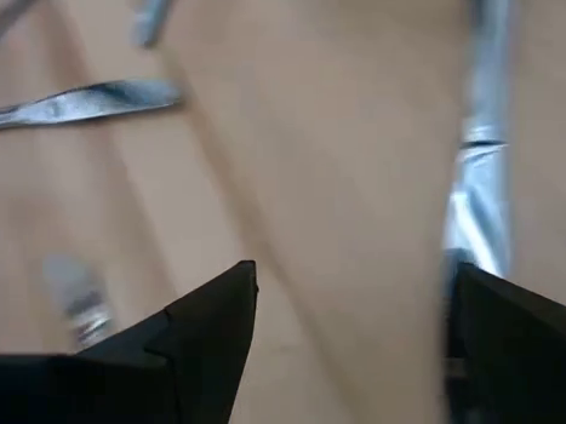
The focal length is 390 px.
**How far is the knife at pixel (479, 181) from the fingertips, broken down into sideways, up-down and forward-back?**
right by 43 mm / up by 17 mm / forward by 33 mm

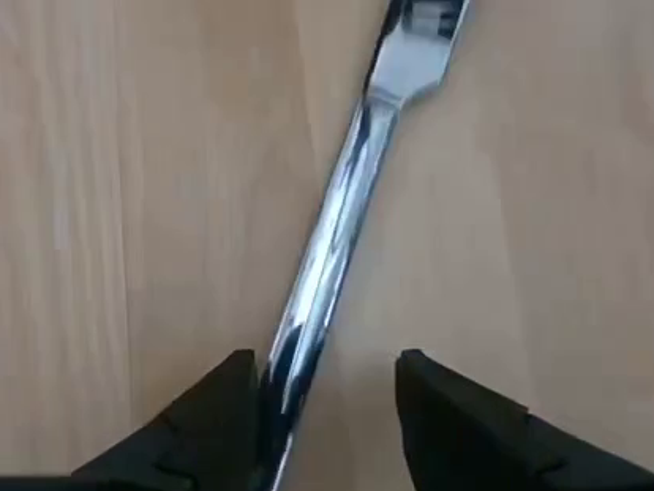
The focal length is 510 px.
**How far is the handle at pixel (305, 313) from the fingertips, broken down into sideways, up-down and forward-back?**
left by 4 mm / up by 7 mm / forward by 15 mm

